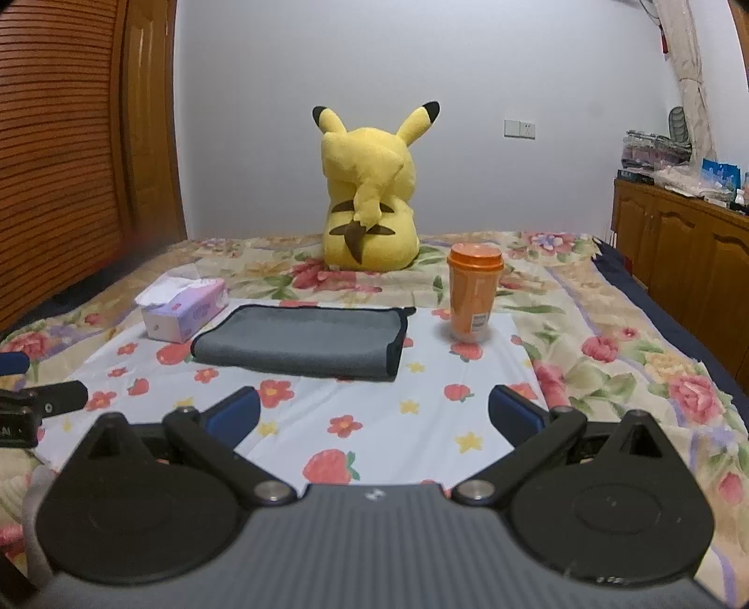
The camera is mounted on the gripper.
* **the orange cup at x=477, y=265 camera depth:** 452 millimetres
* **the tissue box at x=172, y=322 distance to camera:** 493 millimetres
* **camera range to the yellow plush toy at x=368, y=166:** 726 millimetres
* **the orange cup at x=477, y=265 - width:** 66 millimetres
